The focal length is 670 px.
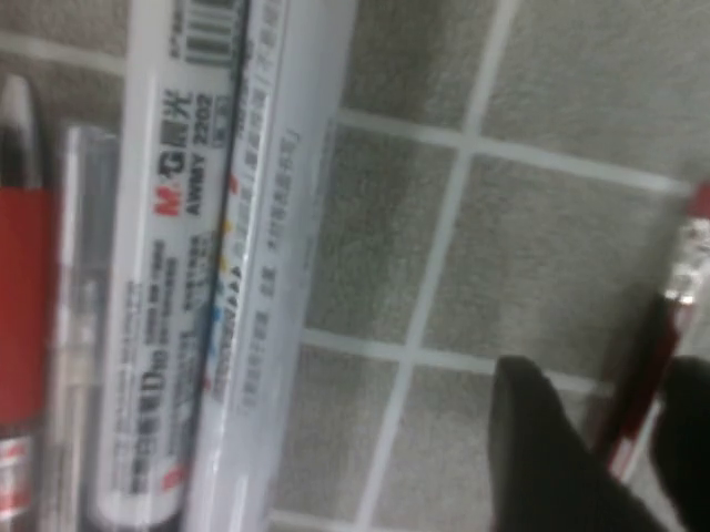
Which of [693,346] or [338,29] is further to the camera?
[693,346]

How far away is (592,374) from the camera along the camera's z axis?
128 millimetres

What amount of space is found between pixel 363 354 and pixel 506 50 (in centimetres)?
5.9

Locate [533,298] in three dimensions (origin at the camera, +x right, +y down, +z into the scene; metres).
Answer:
(0.035, 0.005, 0.124)

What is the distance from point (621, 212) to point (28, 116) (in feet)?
0.33

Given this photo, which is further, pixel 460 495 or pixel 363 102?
pixel 460 495

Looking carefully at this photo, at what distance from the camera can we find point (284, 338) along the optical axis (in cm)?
10.8

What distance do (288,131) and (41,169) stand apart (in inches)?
1.71

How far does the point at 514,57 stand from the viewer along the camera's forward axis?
0.360 feet

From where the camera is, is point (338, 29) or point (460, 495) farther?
point (460, 495)

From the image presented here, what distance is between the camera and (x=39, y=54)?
0.10 m

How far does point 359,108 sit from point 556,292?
4.9 centimetres

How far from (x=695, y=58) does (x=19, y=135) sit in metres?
0.11

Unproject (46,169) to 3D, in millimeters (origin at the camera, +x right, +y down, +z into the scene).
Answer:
(-49, -17, 110)

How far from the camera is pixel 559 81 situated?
111 mm

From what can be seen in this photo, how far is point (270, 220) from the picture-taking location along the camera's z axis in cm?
9.9

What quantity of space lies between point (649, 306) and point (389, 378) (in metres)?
0.05

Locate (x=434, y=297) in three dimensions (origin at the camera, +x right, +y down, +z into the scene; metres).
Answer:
(0.016, 0.004, 0.123)

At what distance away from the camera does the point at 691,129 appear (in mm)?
115

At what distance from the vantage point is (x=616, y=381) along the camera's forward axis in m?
0.13

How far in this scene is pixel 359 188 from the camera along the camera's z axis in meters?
0.12
